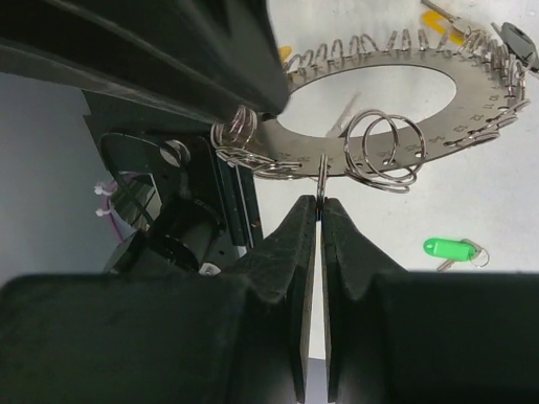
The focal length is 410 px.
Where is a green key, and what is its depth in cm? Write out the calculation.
Pixel: (439, 247)
Edges: (424, 244), (475, 254)
Apparent size = sqrt((475 - 424)**2 + (254 - 244)**2) = 52 px
Real size ~ 4.9 cm
Distance from the camera = focal length * real size / apparent size = 410 * 4.9 / 52 = 38.6 cm
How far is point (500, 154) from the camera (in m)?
0.336
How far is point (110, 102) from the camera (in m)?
0.375
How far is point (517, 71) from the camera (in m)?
0.188
